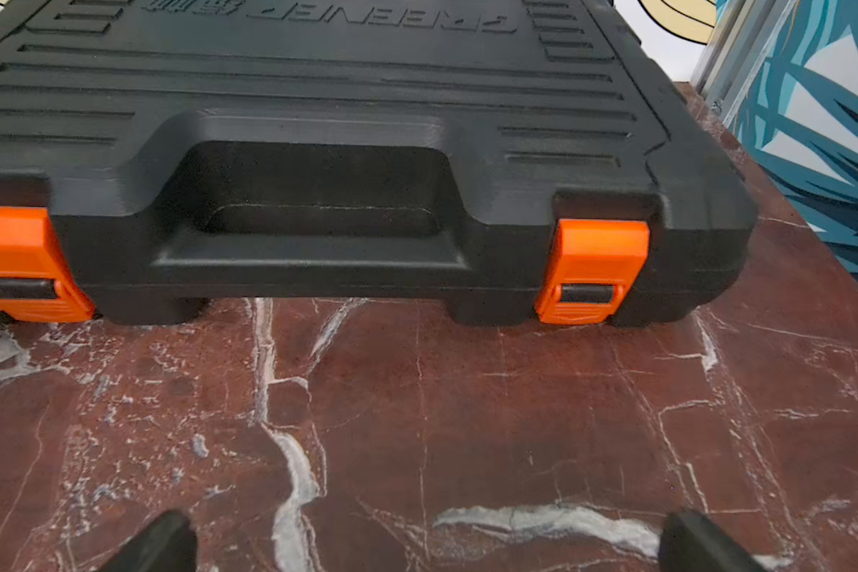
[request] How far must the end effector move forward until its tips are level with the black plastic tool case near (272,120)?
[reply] Approx. 14.3 cm.
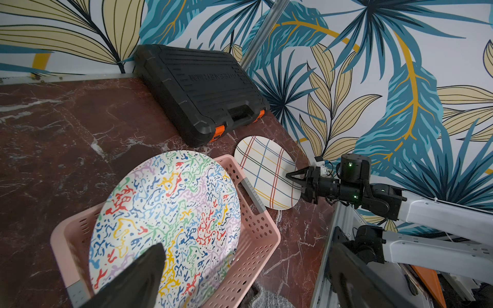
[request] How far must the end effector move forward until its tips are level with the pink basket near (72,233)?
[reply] Approx. 8.8 cm.
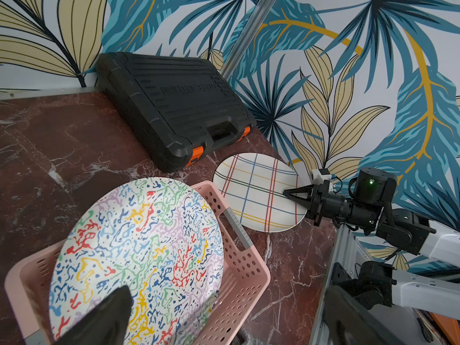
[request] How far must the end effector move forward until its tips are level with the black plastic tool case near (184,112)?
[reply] Approx. 42.7 cm.
